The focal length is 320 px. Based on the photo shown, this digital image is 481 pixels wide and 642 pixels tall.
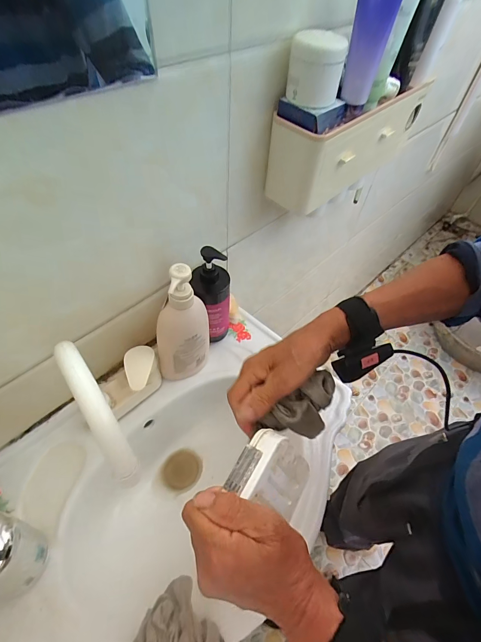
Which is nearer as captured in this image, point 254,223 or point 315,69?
point 315,69

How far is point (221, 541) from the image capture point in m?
0.247

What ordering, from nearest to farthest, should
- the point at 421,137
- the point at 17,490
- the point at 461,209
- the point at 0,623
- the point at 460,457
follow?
the point at 460,457 → the point at 0,623 → the point at 17,490 → the point at 421,137 → the point at 461,209

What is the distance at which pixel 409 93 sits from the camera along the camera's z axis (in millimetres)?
574

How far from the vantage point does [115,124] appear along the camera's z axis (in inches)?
13.09

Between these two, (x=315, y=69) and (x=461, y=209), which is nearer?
(x=315, y=69)

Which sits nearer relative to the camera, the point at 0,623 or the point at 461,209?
the point at 0,623

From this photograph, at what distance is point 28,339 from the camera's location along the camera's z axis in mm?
412

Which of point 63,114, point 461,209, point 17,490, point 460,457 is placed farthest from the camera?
point 461,209

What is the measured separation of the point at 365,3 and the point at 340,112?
0.384ft

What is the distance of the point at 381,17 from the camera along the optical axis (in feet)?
1.328

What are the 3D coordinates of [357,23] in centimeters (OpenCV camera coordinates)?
(14.9, -37.8, 41.0)

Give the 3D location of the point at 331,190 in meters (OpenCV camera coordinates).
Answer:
(0.161, -0.231, 0.570)

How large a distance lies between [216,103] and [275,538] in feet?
1.671

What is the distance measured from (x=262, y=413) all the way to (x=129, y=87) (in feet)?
1.157

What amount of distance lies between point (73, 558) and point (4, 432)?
8.10 inches

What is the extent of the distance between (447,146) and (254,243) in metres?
1.203

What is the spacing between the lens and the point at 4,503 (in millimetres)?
466

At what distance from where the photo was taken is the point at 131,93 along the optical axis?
326 mm

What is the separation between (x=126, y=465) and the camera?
0.295 m

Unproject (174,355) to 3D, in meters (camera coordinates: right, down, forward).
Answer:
(-0.105, 0.055, 0.509)

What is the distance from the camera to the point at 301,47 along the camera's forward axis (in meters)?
0.436

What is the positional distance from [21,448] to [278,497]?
424 millimetres
